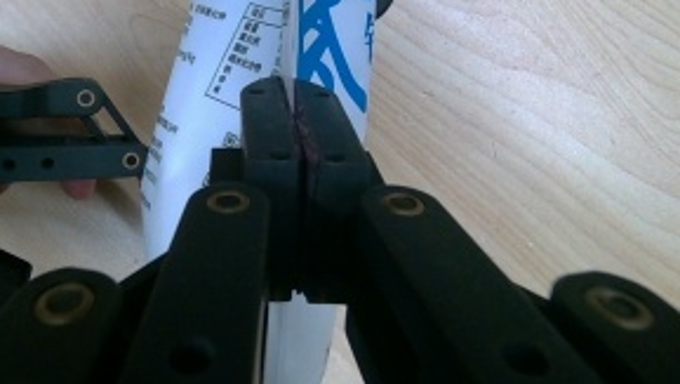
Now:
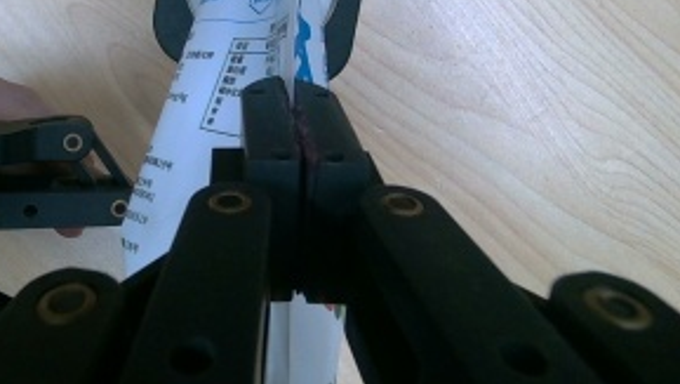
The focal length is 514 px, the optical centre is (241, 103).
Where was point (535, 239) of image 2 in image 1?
[604, 209]
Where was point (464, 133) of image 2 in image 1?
[518, 94]
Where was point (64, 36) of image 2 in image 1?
[85, 9]
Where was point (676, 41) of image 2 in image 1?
out of view
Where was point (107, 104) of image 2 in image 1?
[130, 79]
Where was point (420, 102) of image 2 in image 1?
[467, 63]
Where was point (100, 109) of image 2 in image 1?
[123, 84]
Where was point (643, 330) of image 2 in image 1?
on the gripper
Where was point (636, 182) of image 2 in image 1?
out of view
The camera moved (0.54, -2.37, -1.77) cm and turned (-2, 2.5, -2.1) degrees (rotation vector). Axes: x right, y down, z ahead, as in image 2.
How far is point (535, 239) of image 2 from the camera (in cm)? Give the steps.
Same point in image 1: (604, 209)
Lens distortion: small
With the camera's turn undone = (604, 209) rotated by (2, -2.5, 2.1) degrees = (565, 200)
Shift in y = 200 - 239 = -39 px
Pixels from centre = 200 - 103 = 97 px
Depth = (focal length * move down - pixels from centre * move ahead) / shift = (514 * (-2.37) - 97 * (-1.77)) / (-39) = (-1218.18 - (-171.69)) / (-39) = -1046.49 / (-39) = 26.8 cm
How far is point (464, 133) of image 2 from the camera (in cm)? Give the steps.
Same point in image 1: (518, 94)
Lens distortion: small
With the camera's turn undone = (518, 94) rotated by (2, -2.5, 2.1) degrees = (490, 86)
Shift in y = 86 - 133 = -47 px
Pixels from centre = 86 - 103 = -17 px
Depth = (focal length * move down - pixels from centre * move ahead) / shift = (514 * (-2.37) - (-17) * (-1.77)) / (-47) = (-1218.18 - 30.09) / (-47) = -1248.27 / (-47) = 26.6 cm
